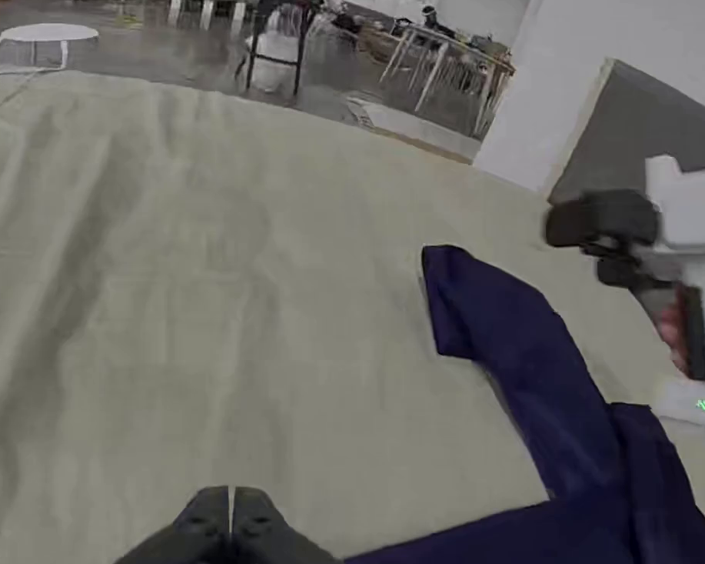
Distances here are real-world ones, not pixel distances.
Operator: Next, the distance between the spot at <370, 106> and the spot at <262, 39>. Reply in plain English.
Robot: Approximately 3.3 ft.
Operator: Compare the depth of the spot at <262, 39> and the spot at <386, 105>; which is closer to the camera? Reply in plain English.
Robot: The spot at <262, 39> is closer.
Operator: Checking: how far is the spot at <574, 467> from my camera right now? Reply in plain English.
Robot: 1.0 ft.
Operator: From where the camera stands, is the spot at <38, 260> or the spot at <370, 106> closer? Reply in plain English.
Robot: Looks like the spot at <38, 260>.
Operator: Let me know the depth of the spot at <588, 403>. Reply in plain English.
Robot: Around 1.1 ft.
Operator: what is distance of the spot at <357, 99> to the camera
Reply in plain English.
Robot: About 10.9 ft.
Operator: How far is the spot at <38, 260> located from the spot at <588, 403>? Reply in plain English.
Robot: approx 1.5 ft
